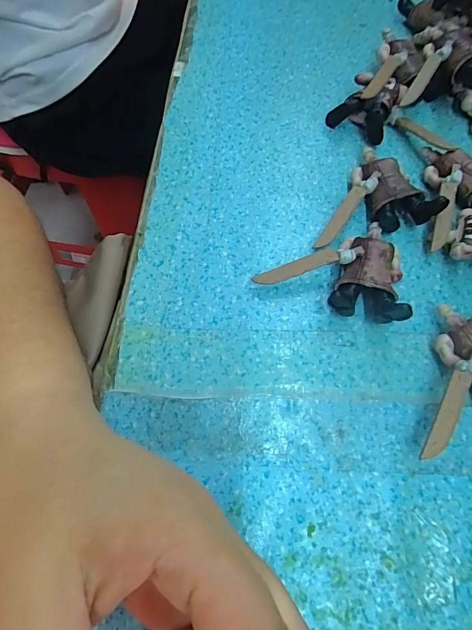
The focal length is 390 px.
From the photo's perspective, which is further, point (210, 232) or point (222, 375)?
point (210, 232)

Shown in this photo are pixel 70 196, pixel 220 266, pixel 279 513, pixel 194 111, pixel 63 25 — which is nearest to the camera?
pixel 279 513

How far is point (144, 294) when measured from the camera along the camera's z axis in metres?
0.21

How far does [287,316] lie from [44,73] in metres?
0.46

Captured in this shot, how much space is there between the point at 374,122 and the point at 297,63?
83 mm

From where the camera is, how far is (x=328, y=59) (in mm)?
290

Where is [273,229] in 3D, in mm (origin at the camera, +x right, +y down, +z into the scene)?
(22, -50, 228)

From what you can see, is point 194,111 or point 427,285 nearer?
point 427,285

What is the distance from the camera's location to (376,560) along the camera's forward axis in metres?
0.16

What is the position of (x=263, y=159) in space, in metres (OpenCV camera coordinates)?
(0.018, -0.100, 0.250)

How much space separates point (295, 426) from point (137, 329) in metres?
0.09

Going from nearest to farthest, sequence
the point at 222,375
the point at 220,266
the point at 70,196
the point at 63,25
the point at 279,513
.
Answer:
1. the point at 279,513
2. the point at 222,375
3. the point at 220,266
4. the point at 63,25
5. the point at 70,196

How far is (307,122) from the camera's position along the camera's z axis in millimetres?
263

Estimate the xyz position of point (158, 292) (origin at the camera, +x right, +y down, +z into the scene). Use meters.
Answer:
(-0.042, -0.012, 0.208)

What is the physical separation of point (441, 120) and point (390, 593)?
0.931 feet

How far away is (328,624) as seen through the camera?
0.15m

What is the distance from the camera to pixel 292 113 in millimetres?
267

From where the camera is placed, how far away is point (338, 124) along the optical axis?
261 millimetres

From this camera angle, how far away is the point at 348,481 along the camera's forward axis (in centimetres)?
17.4

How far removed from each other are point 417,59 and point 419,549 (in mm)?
295

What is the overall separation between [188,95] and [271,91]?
0.191 feet

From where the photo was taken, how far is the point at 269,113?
0.869 ft

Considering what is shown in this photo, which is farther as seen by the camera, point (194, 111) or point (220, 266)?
point (194, 111)
